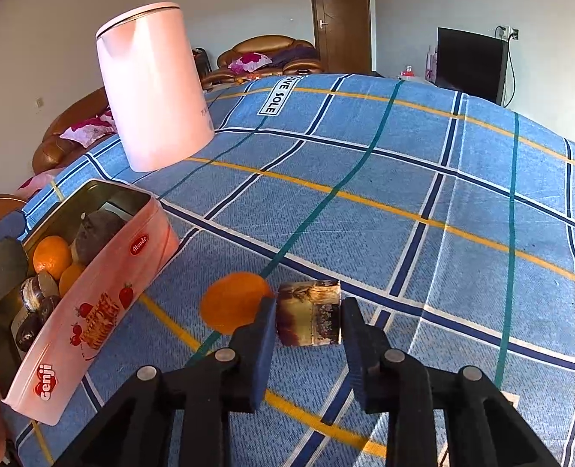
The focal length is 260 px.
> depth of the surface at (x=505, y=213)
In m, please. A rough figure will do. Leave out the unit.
0.17
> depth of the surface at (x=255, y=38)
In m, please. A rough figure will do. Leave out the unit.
2.94
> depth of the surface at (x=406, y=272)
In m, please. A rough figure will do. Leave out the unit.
0.15
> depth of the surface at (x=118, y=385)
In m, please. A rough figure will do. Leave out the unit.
0.12
